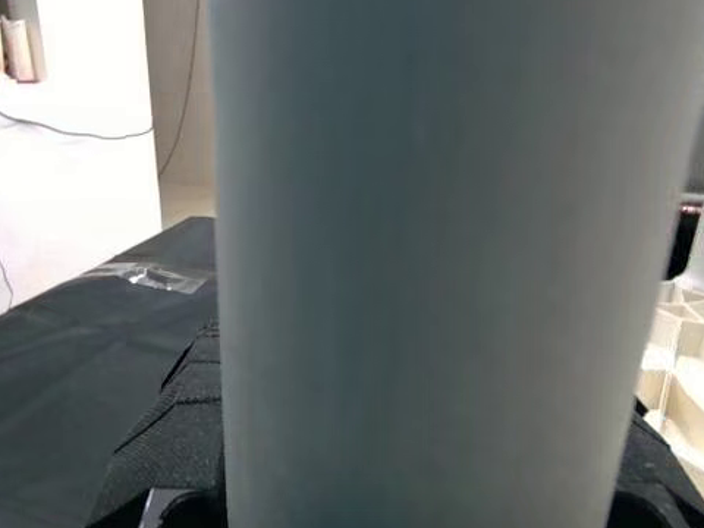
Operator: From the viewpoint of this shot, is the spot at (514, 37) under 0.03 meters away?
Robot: No.
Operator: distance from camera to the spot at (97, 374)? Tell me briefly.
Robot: The spot at (97, 374) sits 50 centimeters from the camera.
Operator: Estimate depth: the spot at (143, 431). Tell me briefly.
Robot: The spot at (143, 431) is at a depth of 7 centimeters.
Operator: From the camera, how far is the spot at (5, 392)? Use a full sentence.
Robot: In this image, the depth of the spot at (5, 392) is roughly 46 centimeters.
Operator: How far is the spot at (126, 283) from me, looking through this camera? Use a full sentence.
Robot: The z-distance from the camera to the spot at (126, 283) is 71 centimeters.
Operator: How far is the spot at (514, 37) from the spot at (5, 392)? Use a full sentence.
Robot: The segment joining the spot at (514, 37) and the spot at (5, 392) has a length of 52 centimeters.
